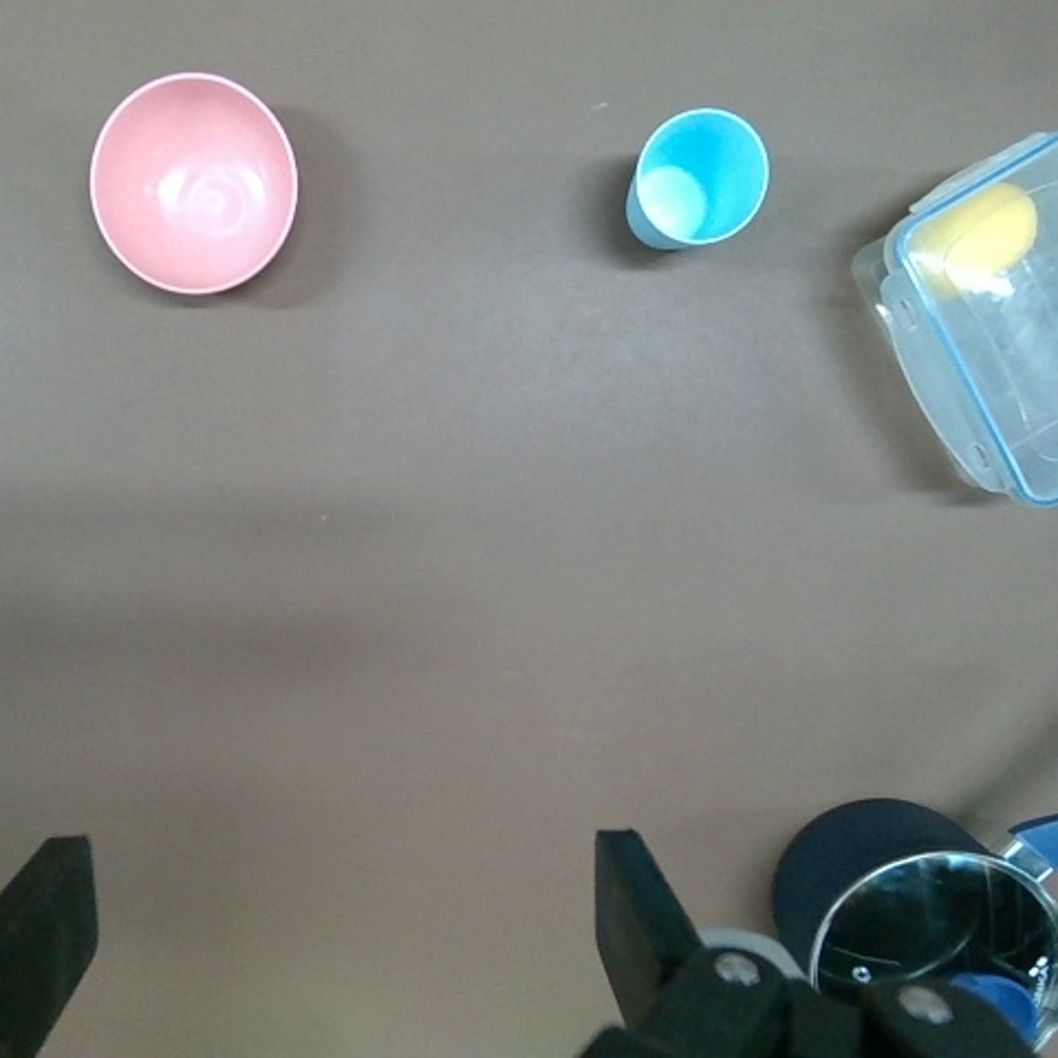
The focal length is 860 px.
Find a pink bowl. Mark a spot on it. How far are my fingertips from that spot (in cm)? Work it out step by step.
Where the fingertips would meet: at (348, 843), depth: about 16.4 cm
Pink bowl: at (195, 164), depth: about 57.1 cm
Forward = object depth - fingertip depth = 57.1 - 16.4 = 40.7 cm
Right of the fingertips: about -13.0 cm
Down from the fingertips: about -30.8 cm
Straight-line distance = sqrt(forward^2 + right^2 + down^2) = sqrt(40.7^2 + (-13.0)^2 + (-30.8)^2) = 52.7 cm
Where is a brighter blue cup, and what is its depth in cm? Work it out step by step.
Pixel: (704, 170)
Edge pixels: (633, 178), (768, 178)
Size in pixels = 768 - 633 = 135 px
True size: about 9.0 cm
Distance = focal length * true size / size in pixels = 860 * 9.0 / 135 = 57.3 cm
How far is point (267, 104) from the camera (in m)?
0.570
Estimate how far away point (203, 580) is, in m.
0.630
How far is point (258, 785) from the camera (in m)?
0.657
